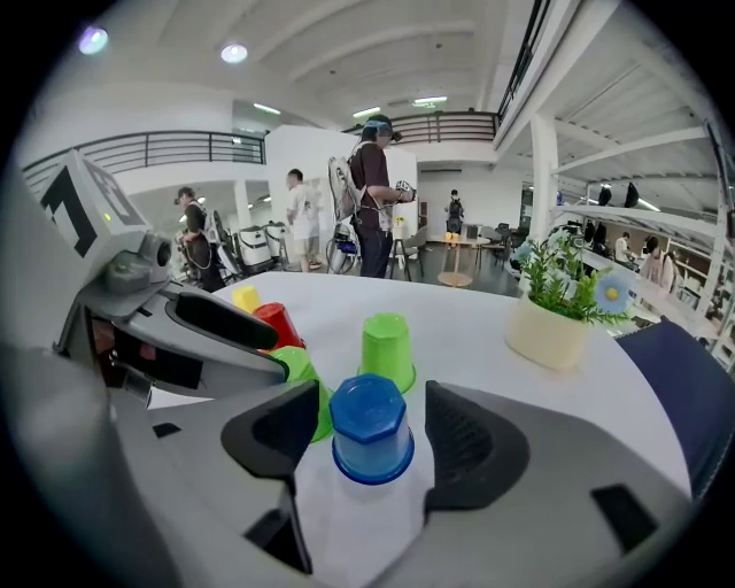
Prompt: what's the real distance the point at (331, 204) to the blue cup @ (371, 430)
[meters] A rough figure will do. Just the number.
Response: 4.0

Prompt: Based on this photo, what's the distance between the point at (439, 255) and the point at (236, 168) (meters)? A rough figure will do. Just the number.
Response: 5.4

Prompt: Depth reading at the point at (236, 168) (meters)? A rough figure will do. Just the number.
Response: 3.0

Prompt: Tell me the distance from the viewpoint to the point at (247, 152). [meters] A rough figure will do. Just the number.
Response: 3.3

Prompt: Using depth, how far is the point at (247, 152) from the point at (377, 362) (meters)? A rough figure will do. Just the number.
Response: 6.0

